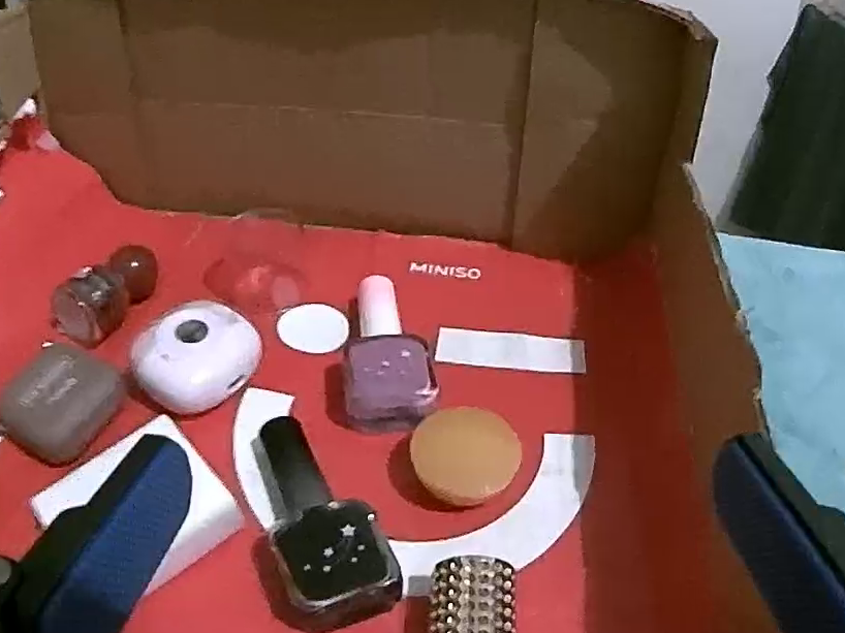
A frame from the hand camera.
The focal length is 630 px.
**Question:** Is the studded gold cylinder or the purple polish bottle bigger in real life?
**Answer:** the purple polish bottle

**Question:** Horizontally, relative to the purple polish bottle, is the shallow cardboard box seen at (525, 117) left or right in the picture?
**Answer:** right

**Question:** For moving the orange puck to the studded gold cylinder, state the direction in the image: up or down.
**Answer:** down

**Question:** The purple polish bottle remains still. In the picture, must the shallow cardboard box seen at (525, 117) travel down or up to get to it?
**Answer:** down

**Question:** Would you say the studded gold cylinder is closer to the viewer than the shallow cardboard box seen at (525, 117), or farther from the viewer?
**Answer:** closer

